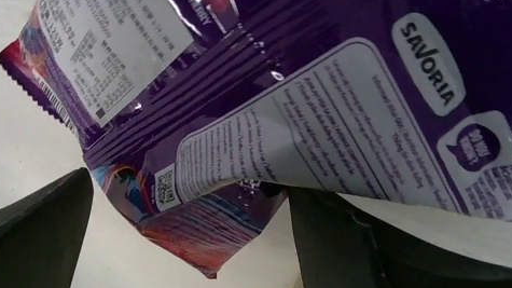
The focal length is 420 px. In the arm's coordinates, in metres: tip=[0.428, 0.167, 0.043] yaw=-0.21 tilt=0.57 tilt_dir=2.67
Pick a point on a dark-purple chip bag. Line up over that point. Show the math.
Dark-purple chip bag: pixel (335, 29)
Going straight down, the gripper lands at: (227, 136)
Gap right in the picture ~ 0.042 m
Gap up in the picture ~ 0.077 m
Picture right, in the arm's axes = (cos(yaw), sin(yaw)) = (cos(-0.21), sin(-0.21)) = (0.978, -0.208)
Picture up, in the arm's axes = (-sin(yaw), cos(yaw)) = (0.208, 0.978)
Move = gap right * picture right + gap up * picture up = 0.042 * (0.978, -0.208) + 0.077 * (0.208, 0.978) = (0.057, 0.067) m
Target = tip + move = (0.428, 0.167) + (0.057, 0.067) = (0.485, 0.234) m
Length of the move = sqrt(0.057**2 + 0.067**2) = 0.088 m
Already lined up (within 0.02 m)? 0.088 >= 0.02, so no
